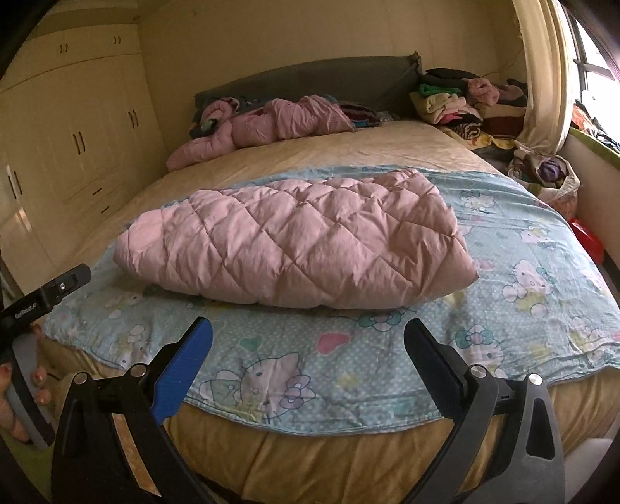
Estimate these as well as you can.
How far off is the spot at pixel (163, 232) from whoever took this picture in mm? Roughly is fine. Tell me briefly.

It's about 369 mm away.

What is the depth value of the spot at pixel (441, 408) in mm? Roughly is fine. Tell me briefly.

Looks like 64 mm.

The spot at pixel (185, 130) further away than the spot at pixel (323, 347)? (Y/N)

Y

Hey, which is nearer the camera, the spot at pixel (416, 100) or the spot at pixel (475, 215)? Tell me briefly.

The spot at pixel (475, 215), by the look of it.

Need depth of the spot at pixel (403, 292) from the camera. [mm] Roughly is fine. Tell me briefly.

The spot at pixel (403, 292) sits about 244 mm away.

